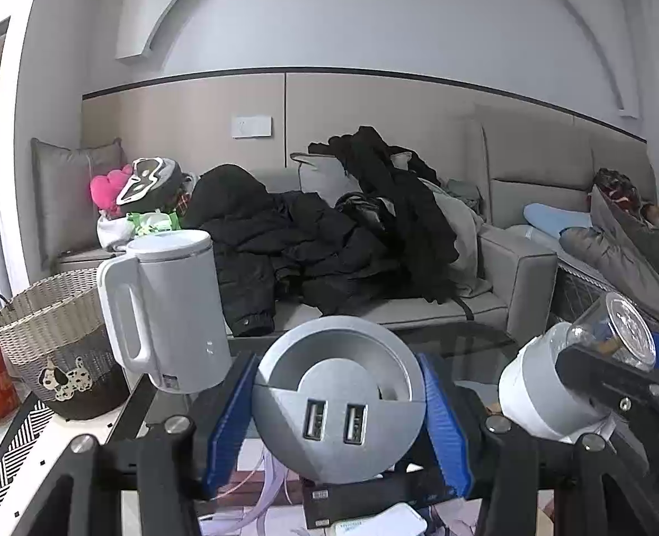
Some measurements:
What's the length of the vector from the vaporizer at (547,400) to the round grey charger at (341,433)? Answer in a sentence. A straight line from the vaporizer at (547,400) to the round grey charger at (341,433) would be 3.8 in long.
Compared with the spot at pixel (107,175), is the round grey charger at (341,433) closer to the camera? Yes
The sofa at (519,261) to the white electric kettle at (169,311), how far? Answer in a sentence. A string stretched from the sofa at (519,261) to the white electric kettle at (169,311) would measure 36.4 in.
Between the vaporizer at (547,400) and the sofa at (519,261), what's closest to the camera? Answer in a sentence. From the camera's viewpoint, the closer of the vaporizer at (547,400) and the sofa at (519,261) is the vaporizer.
depth from camera for the wicker basket at (58,338)
Answer in a sentence. The picture puts the wicker basket at (58,338) at a depth of 30.5 in.
